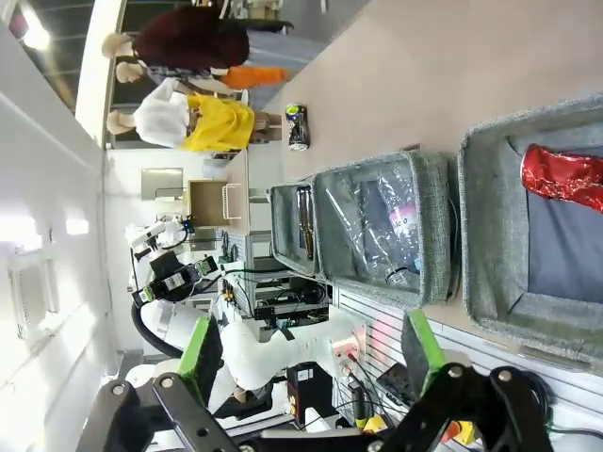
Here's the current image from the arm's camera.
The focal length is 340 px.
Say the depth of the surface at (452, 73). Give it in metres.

The depth is 0.432 m.

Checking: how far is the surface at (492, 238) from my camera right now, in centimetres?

About 36.9 cm.

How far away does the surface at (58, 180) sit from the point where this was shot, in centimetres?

Roughly 308.2 cm.

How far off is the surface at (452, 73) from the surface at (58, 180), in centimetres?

Roughly 396.5 cm in a straight line.

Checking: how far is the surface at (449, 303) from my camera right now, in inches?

Roughly 19.0 in.

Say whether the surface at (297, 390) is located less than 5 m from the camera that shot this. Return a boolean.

True

